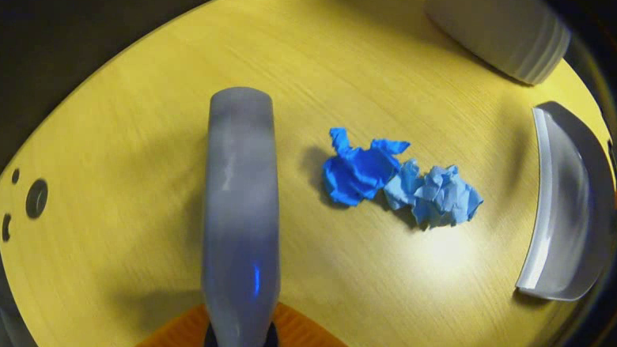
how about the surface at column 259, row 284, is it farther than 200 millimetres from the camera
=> nope
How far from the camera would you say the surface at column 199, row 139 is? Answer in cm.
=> Close to 18.2 centimetres.
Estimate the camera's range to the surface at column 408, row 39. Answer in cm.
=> Estimated at 23.0 centimetres.
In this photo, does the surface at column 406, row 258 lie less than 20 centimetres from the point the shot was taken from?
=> yep
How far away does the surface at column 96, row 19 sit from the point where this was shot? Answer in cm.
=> Depth: 15.9 centimetres.
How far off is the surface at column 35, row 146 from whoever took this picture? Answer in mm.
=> It's 192 millimetres away.
